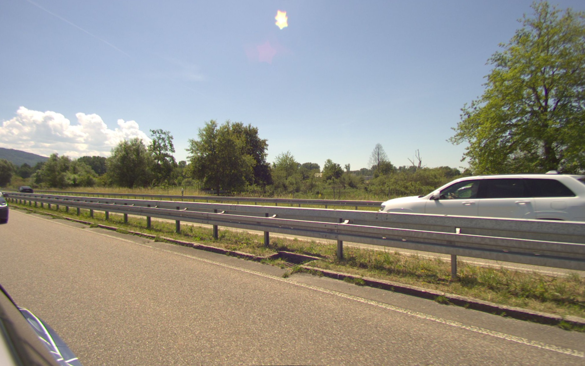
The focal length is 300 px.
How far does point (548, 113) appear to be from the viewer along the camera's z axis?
62.3 feet

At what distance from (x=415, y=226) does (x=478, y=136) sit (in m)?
17.8

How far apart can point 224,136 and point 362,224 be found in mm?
35755

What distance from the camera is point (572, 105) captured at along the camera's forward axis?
2062 cm

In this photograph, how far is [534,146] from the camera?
22969mm

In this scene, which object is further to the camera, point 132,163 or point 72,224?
point 132,163

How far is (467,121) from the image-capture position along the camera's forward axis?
71.0ft

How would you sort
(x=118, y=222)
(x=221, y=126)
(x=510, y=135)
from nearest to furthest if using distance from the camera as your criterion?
(x=118, y=222)
(x=510, y=135)
(x=221, y=126)

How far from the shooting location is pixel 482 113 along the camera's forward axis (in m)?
19.9

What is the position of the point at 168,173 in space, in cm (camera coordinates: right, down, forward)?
(-3022, -218, 7724)

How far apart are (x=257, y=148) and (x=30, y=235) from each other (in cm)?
4661

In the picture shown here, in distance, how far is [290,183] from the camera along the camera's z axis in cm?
6552

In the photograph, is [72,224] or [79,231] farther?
[72,224]

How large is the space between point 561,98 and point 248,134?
46085 mm

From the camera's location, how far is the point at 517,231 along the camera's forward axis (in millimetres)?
4412

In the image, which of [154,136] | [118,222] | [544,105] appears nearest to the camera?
[118,222]

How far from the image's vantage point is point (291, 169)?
72.8 metres

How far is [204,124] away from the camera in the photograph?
3981 centimetres

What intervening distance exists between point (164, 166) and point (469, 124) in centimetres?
6829

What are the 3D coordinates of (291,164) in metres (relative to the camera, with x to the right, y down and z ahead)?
(0.82, -4.00, 73.15)

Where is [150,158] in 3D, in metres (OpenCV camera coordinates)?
(-29.14, -4.78, 64.40)

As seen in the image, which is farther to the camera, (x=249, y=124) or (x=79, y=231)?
(x=249, y=124)

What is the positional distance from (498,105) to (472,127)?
3.65 meters
